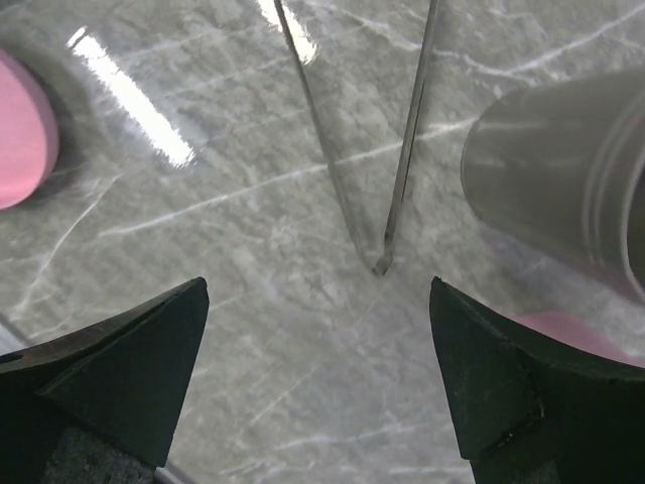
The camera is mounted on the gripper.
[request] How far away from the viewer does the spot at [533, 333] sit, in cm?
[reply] About 9.1 centimeters from the camera.
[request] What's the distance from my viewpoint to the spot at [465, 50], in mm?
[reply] That's 263 millimeters.
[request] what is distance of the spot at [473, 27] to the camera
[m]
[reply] Roughly 0.259 meters from the viewpoint.
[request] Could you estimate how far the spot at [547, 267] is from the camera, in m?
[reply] Looks like 0.305 meters.
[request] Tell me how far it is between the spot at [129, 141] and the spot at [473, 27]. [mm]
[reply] About 244 millimeters, straight-line.
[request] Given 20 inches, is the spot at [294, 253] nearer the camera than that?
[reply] Yep.
